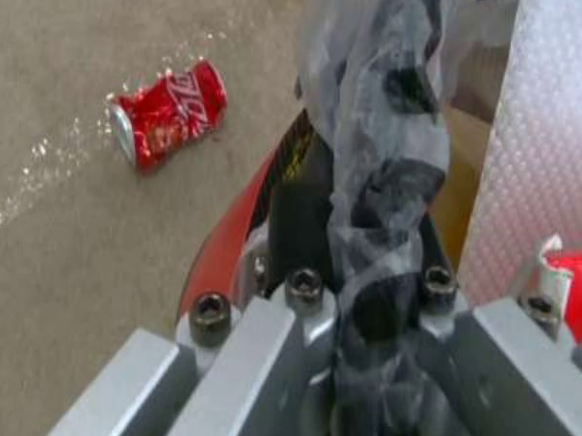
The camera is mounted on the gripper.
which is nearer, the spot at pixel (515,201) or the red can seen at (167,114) spot at pixel (515,201)
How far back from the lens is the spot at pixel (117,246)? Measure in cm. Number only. 48.7
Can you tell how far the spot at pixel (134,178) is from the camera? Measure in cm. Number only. 51.7
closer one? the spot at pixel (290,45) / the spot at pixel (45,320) spot at pixel (45,320)
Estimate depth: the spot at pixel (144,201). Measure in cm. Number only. 51.2
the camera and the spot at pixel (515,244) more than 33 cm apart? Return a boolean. False
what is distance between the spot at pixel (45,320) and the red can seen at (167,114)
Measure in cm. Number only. 19.9
